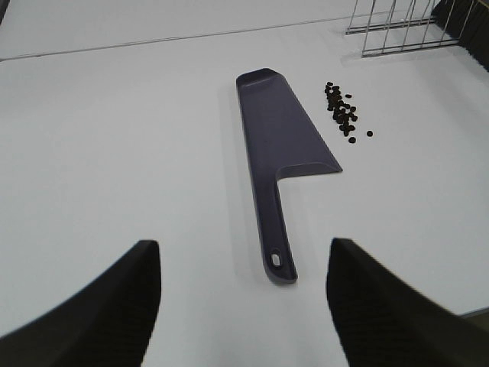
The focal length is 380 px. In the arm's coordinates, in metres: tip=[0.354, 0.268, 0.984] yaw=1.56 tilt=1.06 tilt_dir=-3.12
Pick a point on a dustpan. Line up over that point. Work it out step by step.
Dustpan: pixel (279, 130)
Spot straight below the gripper: below the picture
Error right in the picture ≈ 0.044 m
Error up in the picture ≈ 0.313 m
Picture right, in the arm's axes = (cos(yaw), sin(yaw)) = (cos(1.56), sin(1.56)) = (0.011, 1.000)
Picture up, in the arm's axes = (-sin(yaw), cos(yaw)) = (-1.000, 0.011)
Move = error right × picture right + error up × picture up = 0.044 × (0.011, 1.000) + 0.313 × (-1.000, 0.011) = (-0.313, 0.047) m
New position = tip + move = (0.354, 0.268) + (-0.313, 0.047) = (0.041, 0.315) m
Length of the move = √((-0.313)² + 0.047²) = 0.317 m
Already lined up (within 0.02 m)? 0.317 ≥ 0.02, so no
